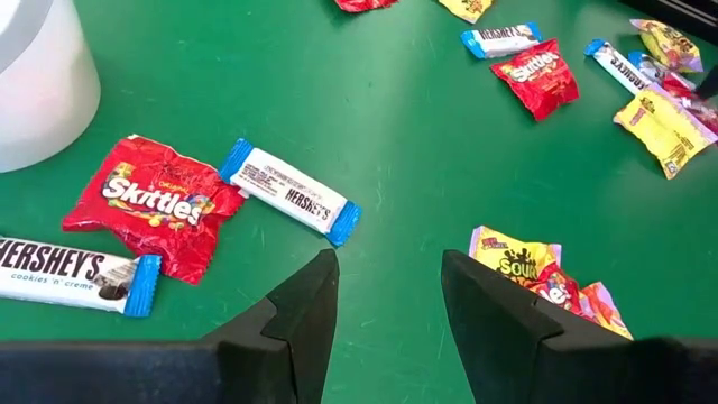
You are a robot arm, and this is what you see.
[request] For the fingers to point straight at the white bucket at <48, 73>, how much horizontal and vertical travel is needed? Use a full sentence.
[reply] To center the white bucket on the tool axis, the gripper moves 16.3cm to the left and 5.6cm up.
[request] left or right of the gripper, the yellow packet at <674, 135>? Use a full sentence.
[reply] Relative to the gripper, the yellow packet at <674, 135> is on the right.
[request] how far from the red candy packet at <158, 198> are the gripper tips right now
Use a full sentence.
[reply] Measured from the fingertips, the red candy packet at <158, 198> is 17.0cm away.
[request] Would the gripper still be short of the yellow packet at <674, 135> after advancing 70cm in the direction it points? (Y/N)
[reply] N
[request] Tool tip moves 4.8cm along its heading. Still short of the white bucket afterwards? (Y/N)
[reply] Y
